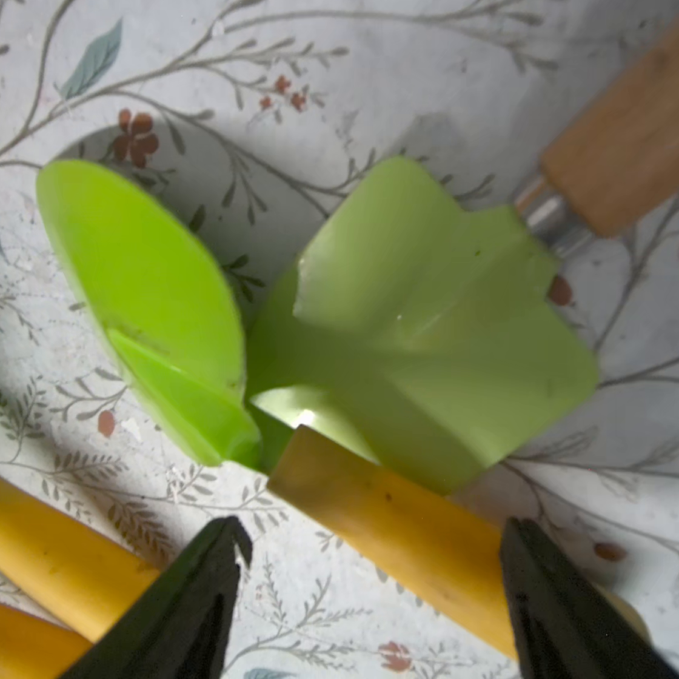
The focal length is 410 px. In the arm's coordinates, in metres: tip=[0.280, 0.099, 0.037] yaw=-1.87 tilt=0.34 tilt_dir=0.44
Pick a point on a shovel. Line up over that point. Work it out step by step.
Shovel: pixel (411, 349)
Spot straight below the gripper: (383, 520)
Offset right in the picture ≈ 0.002 m
Offset up in the picture ≈ 0.036 m
Picture right, in the arm's axes = (cos(yaw), sin(yaw)) = (cos(-1.87), sin(-1.87)) = (-0.295, -0.956)
Picture up, in the arm's axes = (-sin(yaw), cos(yaw)) = (0.956, -0.295)
Move = offset right · picture right + offset up · picture up = 0.002 · (-0.295, -0.956) + 0.036 · (0.956, -0.295) = (0.034, -0.013) m
Goal = tip + move = (0.280, 0.099) + (0.034, -0.013) = (0.314, 0.086) m
Length of the move = √(0.034² + (-0.013)²) = 0.036 m
Lined up already (within 0.02 m)? 0.036 ≥ 0.02, so no
